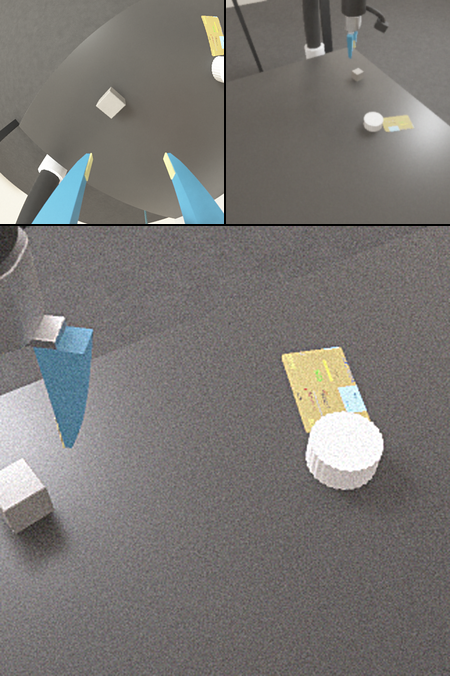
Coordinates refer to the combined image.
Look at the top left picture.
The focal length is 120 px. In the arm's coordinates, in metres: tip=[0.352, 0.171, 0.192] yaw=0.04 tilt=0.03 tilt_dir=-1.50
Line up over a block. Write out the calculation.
Block: at (111, 102)
Where the gripper would land: (124, 108)
Error right in the picture ≈ -0.022 m
Error up in the picture ≈ 0.023 m
Picture right, in the arm's axes = (cos(yaw), sin(yaw)) = (cos(0.04), sin(0.04)) = (0.999, 0.040)
Picture up, in the arm's axes = (-sin(yaw), cos(yaw)) = (-0.040, 0.999)
Move = error right × picture right + error up × picture up = -0.022 × (0.999, 0.040) + 0.023 × (-0.040, 0.999) = (-0.023, 0.022) m
New position = tip + move = (0.352, 0.171) + (-0.023, 0.022) = (0.329, 0.193) m
Distance to move = √((-0.023)² + 0.022²) = 0.032 m
Already lined up (within 0.02 m)? 0.032 ≥ 0.02, so no
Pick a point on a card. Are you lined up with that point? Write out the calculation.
Card: at (214, 35)
Where the gripper would land: (124, 108)
Error right in the picture ≈ 0.183 m
Error up in the picture ≈ 0.167 m
Picture right, in the arm's axes = (cos(yaw), sin(yaw)) = (cos(0.04), sin(0.04)) = (0.999, 0.040)
Picture up, in the arm's axes = (-sin(yaw), cos(yaw)) = (-0.040, 0.999)
Move = error right × picture right + error up × picture up = 0.183 × (0.999, 0.040) + 0.167 × (-0.040, 0.999) = (0.176, 0.174) m
New position = tip + move = (0.352, 0.171) + (0.176, 0.174) = (0.528, 0.345) m
Distance to move = √(0.176² + 0.174²) = 0.247 m
Lined up (within 0.02 m)? 0.247 ≥ 0.02, so no
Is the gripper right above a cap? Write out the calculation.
Cap: at (223, 69)
Where the gripper would land: (124, 108)
Error right in the picture ≈ 0.189 m
Error up in the picture ≈ 0.098 m
Picture right, in the arm's axes = (cos(yaw), sin(yaw)) = (cos(0.04), sin(0.04)) = (0.999, 0.040)
Picture up, in the arm's axes = (-sin(yaw), cos(yaw)) = (-0.040, 0.999)
Move = error right × picture right + error up × picture up = 0.189 × (0.999, 0.040) + 0.098 × (-0.040, 0.999) = (0.185, 0.105) m
New position = tip + move = (0.352, 0.171) + (0.185, 0.105) = (0.537, 0.276) m
Distance to move = √(0.185² + 0.105²) = 0.213 m
Lined up (within 0.02 m)? 0.213 ≥ 0.02, so no
